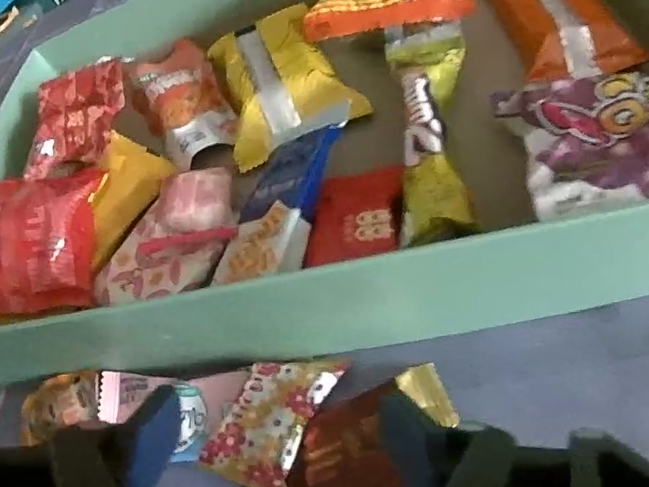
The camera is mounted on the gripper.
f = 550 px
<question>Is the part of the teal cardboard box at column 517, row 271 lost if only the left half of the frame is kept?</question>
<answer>Yes.</answer>
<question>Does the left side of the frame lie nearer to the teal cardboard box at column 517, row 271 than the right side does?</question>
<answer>No.</answer>
